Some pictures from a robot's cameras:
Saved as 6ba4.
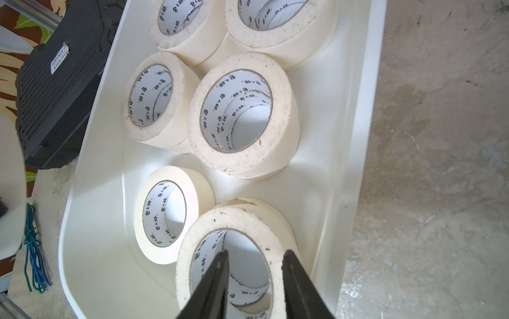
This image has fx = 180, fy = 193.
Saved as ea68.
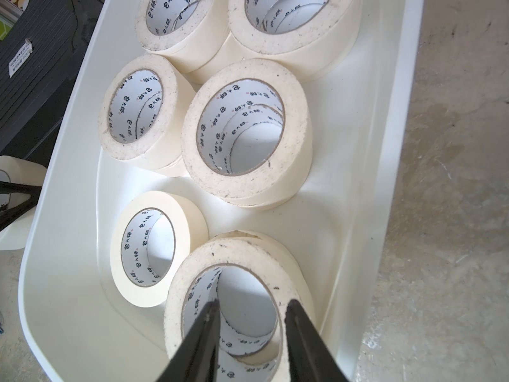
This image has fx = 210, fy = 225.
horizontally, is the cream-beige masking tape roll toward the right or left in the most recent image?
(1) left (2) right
(1) left
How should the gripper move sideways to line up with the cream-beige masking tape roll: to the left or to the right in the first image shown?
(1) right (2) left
(2) left
